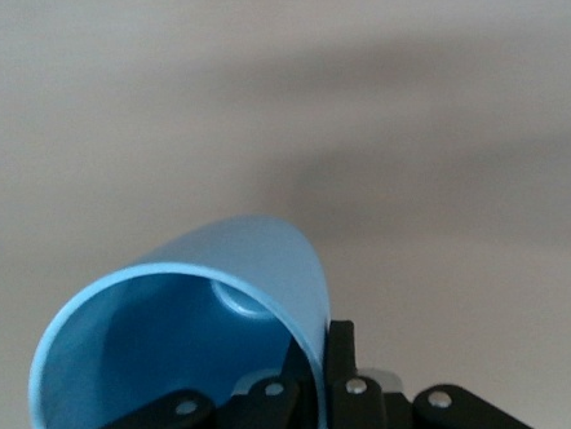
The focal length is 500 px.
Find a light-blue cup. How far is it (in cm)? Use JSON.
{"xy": [204, 314], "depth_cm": 20.8}
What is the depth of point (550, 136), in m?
0.296
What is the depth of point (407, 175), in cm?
32.4
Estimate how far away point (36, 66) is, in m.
0.359
